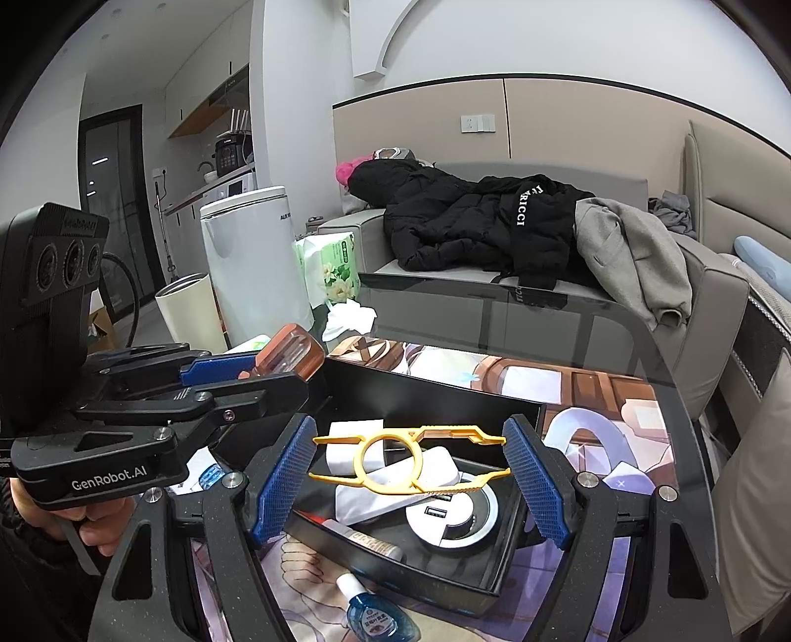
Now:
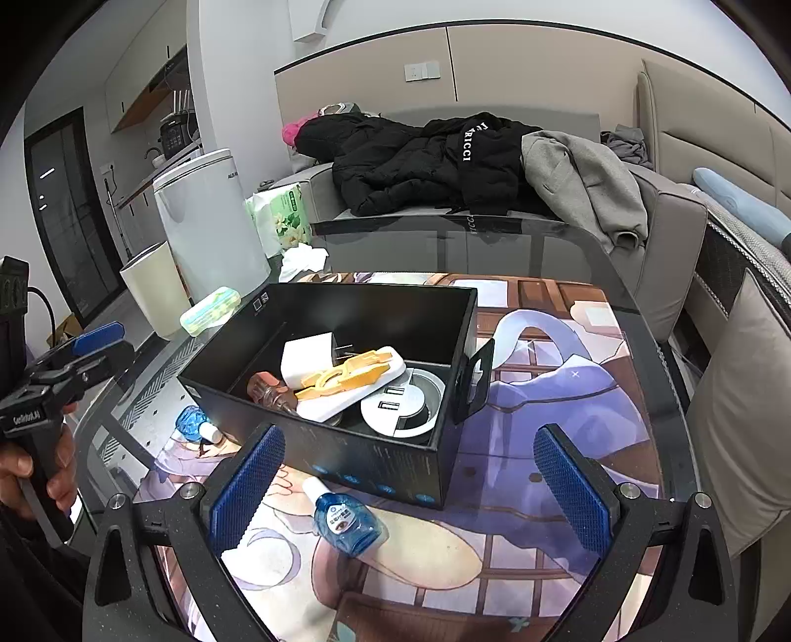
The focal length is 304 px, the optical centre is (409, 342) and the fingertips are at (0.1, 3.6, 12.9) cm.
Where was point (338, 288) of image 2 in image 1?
[393, 378]
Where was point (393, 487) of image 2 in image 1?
[436, 600]
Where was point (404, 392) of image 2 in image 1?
[452, 498]
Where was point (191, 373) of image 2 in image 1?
[225, 447]
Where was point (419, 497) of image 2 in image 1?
[460, 610]
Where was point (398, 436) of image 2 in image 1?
[444, 548]
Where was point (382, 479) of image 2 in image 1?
[426, 594]
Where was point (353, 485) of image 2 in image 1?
[392, 588]
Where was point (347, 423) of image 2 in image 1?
[390, 522]
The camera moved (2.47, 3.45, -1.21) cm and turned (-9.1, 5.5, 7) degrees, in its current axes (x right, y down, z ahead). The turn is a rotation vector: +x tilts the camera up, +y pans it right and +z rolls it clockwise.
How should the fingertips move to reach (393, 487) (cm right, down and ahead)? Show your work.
Same point in image 1: (436, 600)
Lens distortion: too large to triangulate
Depth by eye ≈ 14.4 cm
Right of the camera ≈ -0.8 cm
Down from the camera ≈ 7.5 cm
Offset = (right, down, depth) - fingertips = (-0.8, 7.5, 14.4) - (0.1, 3.6, 12.9) = (-0.9, 3.9, 1.5) cm
Is that point where the fingertips would close? no
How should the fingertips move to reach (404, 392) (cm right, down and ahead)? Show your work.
Same point in image 1: (452, 498)
Lens distortion: too large to triangulate
Depth by eye ≈ 20.1 cm
Right of the camera = (x - centre x) · depth / focal length = (404 - 409) · 20.1 / 304 = -0.3 cm
Down from the camera = (y - centre y) · depth / focal length = (392 - 342) · 20.1 / 304 = 3.3 cm
Offset = (right, down, depth) - fingertips = (-0.3, 3.3, 20.1) - (0.1, 3.6, 12.9) = (-0.4, -0.3, 7.2) cm
Is that point where the fingertips would close? no
